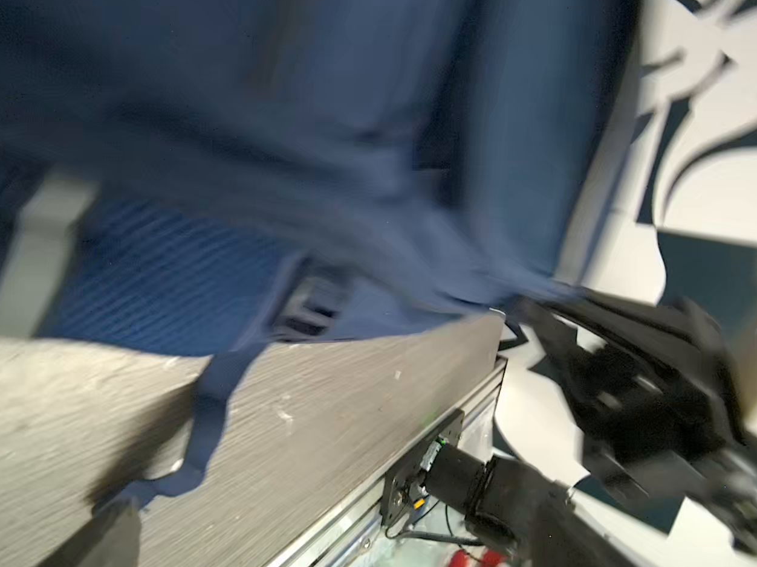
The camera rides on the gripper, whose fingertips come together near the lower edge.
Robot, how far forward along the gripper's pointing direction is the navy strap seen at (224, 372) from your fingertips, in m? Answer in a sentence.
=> Along the gripper's pointing direction, the navy strap seen at (224, 372) lies ahead of the fingertips by 0.113 m.
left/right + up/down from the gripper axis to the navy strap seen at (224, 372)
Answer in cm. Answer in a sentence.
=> The alignment correction needed for the navy strap seen at (224, 372) in the tool frame is 5.1 cm to the left and 4.0 cm down.
